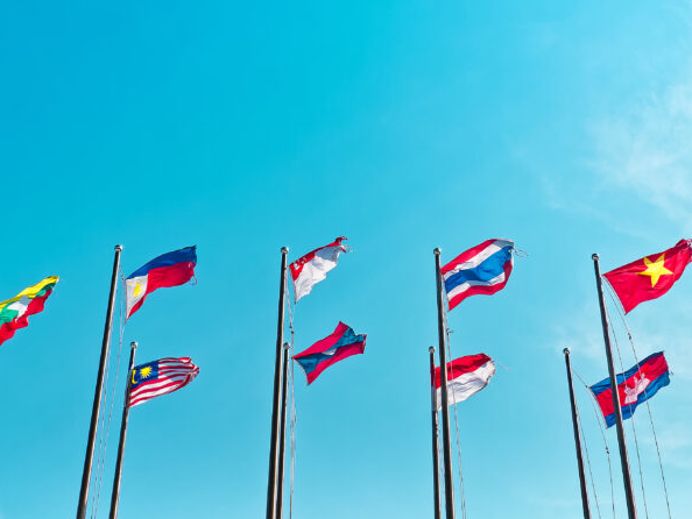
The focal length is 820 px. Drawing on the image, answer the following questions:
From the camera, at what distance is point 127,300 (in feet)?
74.2

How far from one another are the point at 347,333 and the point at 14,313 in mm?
9813

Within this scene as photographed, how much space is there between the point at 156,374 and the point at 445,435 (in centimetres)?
860

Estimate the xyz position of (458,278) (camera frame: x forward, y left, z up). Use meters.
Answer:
(21.67, -2.97, -0.52)

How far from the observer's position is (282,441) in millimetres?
18120

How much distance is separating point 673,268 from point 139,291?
14.4 metres

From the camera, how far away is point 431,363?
23069mm

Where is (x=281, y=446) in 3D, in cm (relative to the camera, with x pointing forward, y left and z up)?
(1791, 142, -411)

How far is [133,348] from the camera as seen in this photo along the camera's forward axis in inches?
988

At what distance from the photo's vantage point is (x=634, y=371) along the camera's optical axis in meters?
23.1

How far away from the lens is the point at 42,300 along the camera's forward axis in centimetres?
2384

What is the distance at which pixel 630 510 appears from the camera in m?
18.3

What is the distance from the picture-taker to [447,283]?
71.4ft

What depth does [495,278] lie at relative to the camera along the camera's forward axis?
849 inches

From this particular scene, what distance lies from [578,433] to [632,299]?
13.4ft

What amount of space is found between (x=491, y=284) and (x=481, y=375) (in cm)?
248

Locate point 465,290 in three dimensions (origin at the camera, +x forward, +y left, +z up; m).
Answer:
(21.61, -3.15, -0.82)
